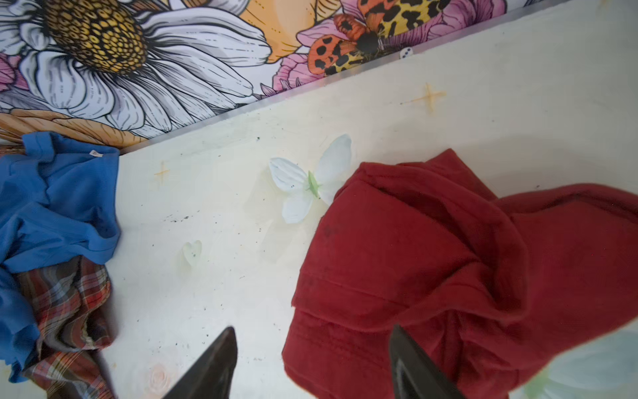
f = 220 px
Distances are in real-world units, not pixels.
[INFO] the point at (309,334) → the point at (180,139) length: 33.4 cm
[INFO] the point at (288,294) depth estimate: 24.7 cm
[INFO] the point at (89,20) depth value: 21.1 cm
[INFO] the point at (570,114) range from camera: 18.8 cm
